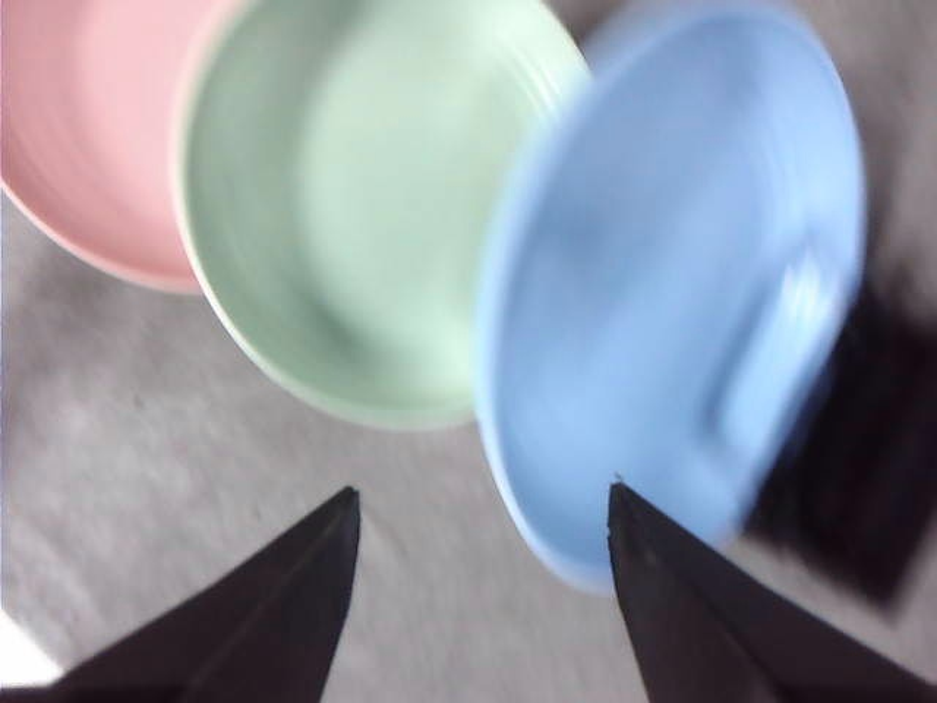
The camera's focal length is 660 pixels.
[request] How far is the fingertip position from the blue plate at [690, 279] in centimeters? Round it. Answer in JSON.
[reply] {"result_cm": 16}
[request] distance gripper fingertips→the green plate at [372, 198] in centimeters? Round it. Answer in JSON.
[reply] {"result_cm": 21}
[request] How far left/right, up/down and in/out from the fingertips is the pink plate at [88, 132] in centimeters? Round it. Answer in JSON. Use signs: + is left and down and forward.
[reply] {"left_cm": 20, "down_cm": -5, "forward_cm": 26}
